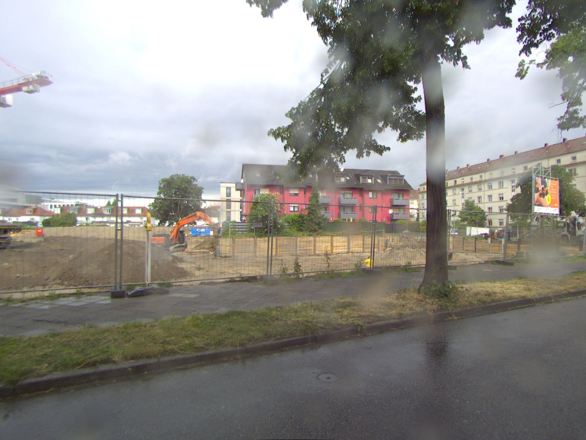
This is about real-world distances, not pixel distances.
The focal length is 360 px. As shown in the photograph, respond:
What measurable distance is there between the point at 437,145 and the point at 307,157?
2698 millimetres

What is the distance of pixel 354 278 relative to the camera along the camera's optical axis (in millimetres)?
9235

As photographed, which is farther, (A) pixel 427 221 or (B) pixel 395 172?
(B) pixel 395 172

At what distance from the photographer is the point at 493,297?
24.1ft

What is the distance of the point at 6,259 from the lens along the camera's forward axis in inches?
990

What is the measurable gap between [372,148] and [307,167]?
1.99 metres

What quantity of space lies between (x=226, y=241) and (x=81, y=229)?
1853 inches

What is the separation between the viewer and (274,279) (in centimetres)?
890

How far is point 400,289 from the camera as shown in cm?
749

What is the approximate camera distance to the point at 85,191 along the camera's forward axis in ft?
23.3

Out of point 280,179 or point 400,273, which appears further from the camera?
point 400,273

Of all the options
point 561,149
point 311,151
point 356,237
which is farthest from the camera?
point 561,149

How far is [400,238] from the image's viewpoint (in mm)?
60110

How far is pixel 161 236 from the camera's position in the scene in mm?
55049

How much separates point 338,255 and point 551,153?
2325 inches

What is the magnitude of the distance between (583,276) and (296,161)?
8750 mm

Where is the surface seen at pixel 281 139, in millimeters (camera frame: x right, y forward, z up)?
(-266, 8403, 1788)

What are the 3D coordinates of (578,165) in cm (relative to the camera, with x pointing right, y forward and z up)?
(5469, 6835, 1001)

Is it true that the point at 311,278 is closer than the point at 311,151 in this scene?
No

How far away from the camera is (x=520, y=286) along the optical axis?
8459 millimetres

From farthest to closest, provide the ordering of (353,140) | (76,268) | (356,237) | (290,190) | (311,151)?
(290,190)
(356,237)
(76,268)
(353,140)
(311,151)

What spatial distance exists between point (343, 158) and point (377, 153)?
1.41 metres

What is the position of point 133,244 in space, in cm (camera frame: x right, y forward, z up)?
(-1289, 2938, -190)
